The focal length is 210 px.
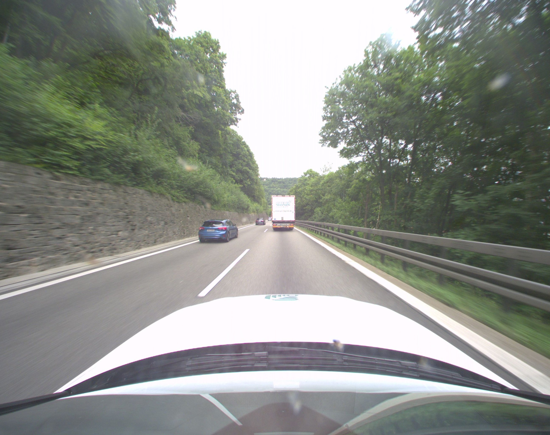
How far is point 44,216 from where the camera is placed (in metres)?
6.10

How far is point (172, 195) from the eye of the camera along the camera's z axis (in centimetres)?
1421

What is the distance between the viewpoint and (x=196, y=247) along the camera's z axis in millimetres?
11268

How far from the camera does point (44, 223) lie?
605cm

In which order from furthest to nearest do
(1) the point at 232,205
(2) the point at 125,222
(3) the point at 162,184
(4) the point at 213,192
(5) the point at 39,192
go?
1. (1) the point at 232,205
2. (4) the point at 213,192
3. (3) the point at 162,184
4. (2) the point at 125,222
5. (5) the point at 39,192

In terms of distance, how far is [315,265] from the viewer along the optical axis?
21.1 ft

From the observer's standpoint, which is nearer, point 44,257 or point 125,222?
point 44,257

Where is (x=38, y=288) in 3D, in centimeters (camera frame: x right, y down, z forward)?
(-537, 159, 459)

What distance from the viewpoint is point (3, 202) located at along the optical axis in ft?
17.2

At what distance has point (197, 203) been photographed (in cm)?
1847

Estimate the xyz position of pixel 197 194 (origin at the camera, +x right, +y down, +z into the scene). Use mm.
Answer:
(-7479, -1993, 18869)

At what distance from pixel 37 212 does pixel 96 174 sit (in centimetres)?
287

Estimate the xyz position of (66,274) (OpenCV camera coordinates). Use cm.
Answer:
(-587, 160, 569)

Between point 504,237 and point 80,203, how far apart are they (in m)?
15.4

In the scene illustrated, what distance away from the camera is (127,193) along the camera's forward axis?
9934mm

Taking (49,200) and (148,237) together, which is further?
(148,237)

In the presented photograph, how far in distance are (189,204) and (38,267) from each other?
1117 cm

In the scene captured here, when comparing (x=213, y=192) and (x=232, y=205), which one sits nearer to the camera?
(x=213, y=192)

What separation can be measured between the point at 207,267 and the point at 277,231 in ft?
52.2

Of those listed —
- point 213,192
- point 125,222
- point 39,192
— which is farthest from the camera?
point 213,192

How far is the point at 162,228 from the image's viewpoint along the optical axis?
11.8m

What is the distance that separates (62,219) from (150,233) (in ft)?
14.0

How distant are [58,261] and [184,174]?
14121 mm
